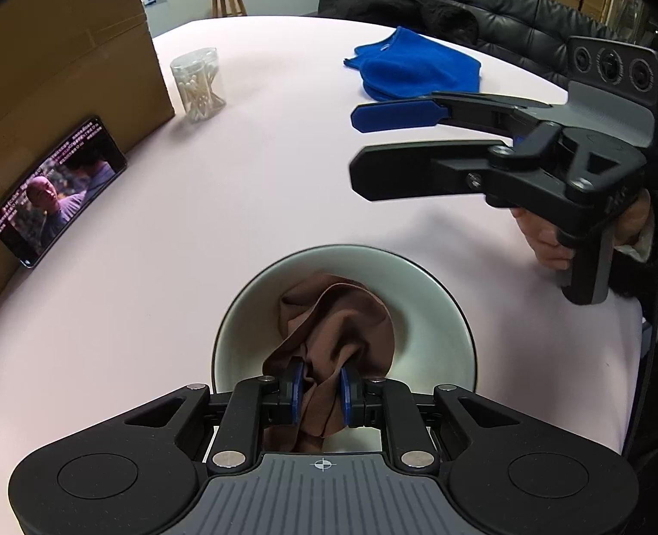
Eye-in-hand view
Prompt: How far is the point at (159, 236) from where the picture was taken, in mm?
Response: About 232 mm.

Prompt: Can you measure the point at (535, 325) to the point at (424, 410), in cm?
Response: About 14.6 cm.

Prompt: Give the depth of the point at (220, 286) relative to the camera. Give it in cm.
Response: About 20.4 cm.

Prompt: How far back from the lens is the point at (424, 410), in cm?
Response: About 8.6 cm.

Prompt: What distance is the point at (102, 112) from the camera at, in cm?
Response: About 25.4 cm.

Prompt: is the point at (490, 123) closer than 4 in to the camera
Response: No.

